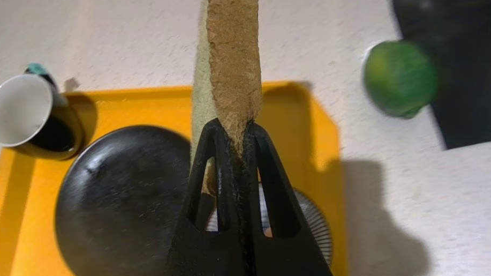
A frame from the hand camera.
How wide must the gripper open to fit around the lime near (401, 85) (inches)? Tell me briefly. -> Looks like 3.3 in.
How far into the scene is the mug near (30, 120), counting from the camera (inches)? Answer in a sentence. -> The mug near (30, 120) sits about 17.3 in away.
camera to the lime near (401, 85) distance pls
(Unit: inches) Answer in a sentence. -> I'd say 14.2 in.
